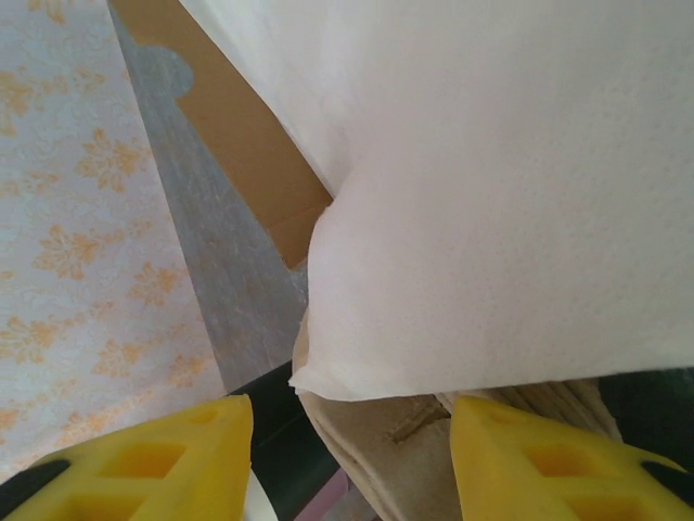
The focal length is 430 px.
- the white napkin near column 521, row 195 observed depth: 68 millimetres
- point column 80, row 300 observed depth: 420 millimetres
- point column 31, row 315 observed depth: 395 millimetres
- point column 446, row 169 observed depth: 84 millimetres
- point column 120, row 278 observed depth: 439 millimetres
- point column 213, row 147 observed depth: 173 millimetres
